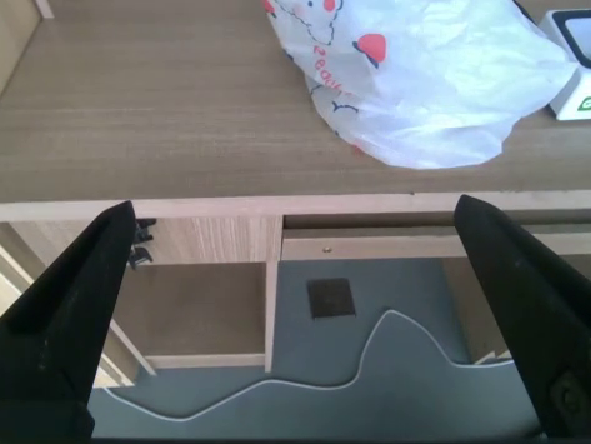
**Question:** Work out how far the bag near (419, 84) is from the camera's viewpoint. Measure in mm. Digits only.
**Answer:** 341

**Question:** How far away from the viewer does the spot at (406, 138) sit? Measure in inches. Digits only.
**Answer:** 14.6

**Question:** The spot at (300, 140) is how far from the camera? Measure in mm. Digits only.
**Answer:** 417

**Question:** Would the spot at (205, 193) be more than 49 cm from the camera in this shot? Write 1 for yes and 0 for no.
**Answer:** 0

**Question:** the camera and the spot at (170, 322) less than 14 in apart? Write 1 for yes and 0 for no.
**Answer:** 0

